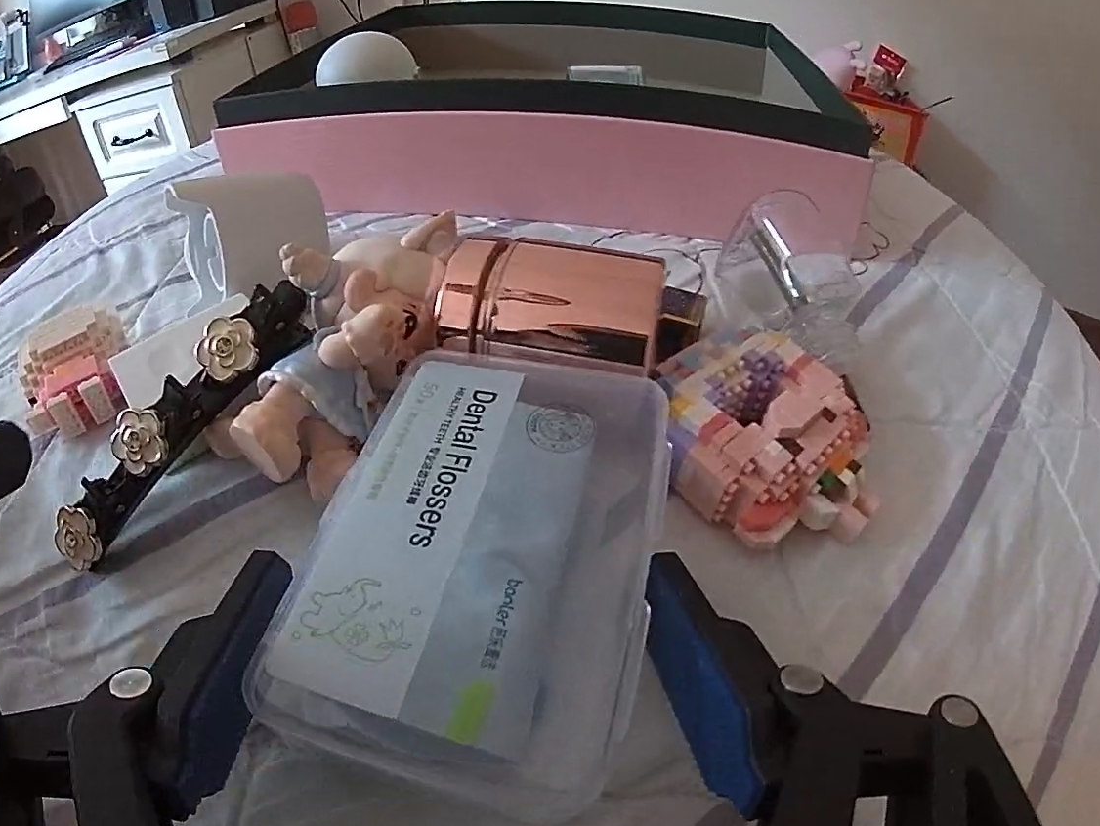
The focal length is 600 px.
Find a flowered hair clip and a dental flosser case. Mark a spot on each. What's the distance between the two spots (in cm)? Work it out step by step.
Flowered hair clip: at (160, 425), depth ~ 12.9 cm
Dental flosser case: at (463, 572), depth ~ 9.5 cm
Gap across the image ~ 7.4 cm
Depth gap = 12.9 - 9.5 = 3.4 cm
Straight-line distance = sqrt(gap across the image**2 + depth gap**2) = sqrt(7.4**2 + 3.4**2) = 8.1 cm
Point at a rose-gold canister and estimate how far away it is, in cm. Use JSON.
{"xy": [551, 313], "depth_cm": 13.6}
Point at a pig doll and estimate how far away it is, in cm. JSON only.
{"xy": [326, 367], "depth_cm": 13.5}
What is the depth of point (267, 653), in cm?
8.7
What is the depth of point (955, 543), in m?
0.11
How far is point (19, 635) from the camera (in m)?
0.12
